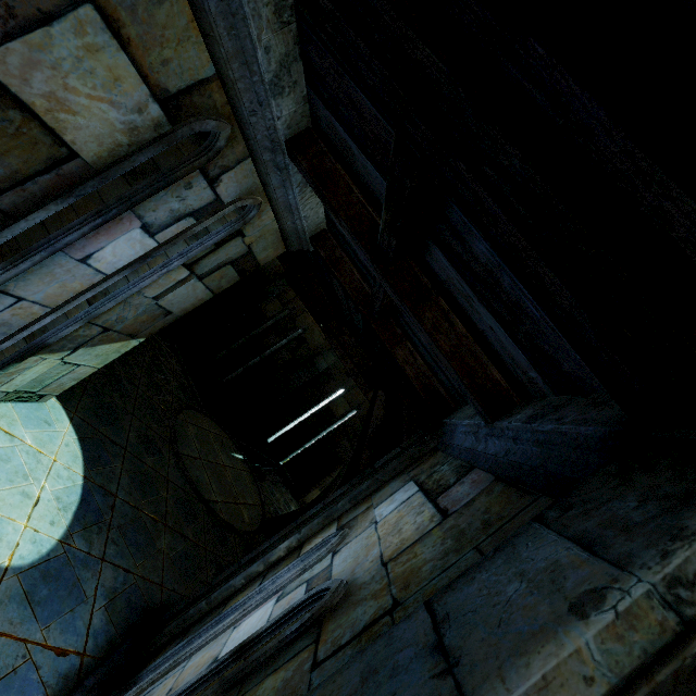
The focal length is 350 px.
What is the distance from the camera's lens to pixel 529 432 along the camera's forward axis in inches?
79.9

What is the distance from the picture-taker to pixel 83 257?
3.02m

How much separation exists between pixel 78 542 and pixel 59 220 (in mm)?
3420

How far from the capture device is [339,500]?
3898 mm

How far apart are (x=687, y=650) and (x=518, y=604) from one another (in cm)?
31

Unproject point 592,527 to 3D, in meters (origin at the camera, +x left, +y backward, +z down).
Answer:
(-0.65, -0.92, 0.48)

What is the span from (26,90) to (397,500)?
3639 mm

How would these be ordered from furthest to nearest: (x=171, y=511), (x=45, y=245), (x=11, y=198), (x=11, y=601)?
(x=171, y=511)
(x=11, y=601)
(x=45, y=245)
(x=11, y=198)

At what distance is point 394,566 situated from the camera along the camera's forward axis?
192 centimetres

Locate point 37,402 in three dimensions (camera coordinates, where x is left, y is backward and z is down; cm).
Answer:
(402, -450, 71)

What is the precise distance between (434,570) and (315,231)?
4020 millimetres

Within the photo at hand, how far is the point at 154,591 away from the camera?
437cm

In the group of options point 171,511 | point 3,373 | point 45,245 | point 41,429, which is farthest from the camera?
point 171,511

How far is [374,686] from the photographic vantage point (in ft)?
2.95

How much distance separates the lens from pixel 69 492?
412cm

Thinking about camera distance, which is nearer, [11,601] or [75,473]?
[11,601]

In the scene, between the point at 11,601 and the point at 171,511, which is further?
the point at 171,511

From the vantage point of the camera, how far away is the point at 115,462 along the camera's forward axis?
5.13m

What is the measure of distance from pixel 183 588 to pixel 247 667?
3.82 m

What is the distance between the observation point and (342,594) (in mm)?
2006

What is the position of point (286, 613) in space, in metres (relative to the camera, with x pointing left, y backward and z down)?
(0.38, -2.15, 1.65)

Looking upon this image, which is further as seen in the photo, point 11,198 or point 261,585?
point 261,585

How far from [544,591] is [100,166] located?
3.33 m
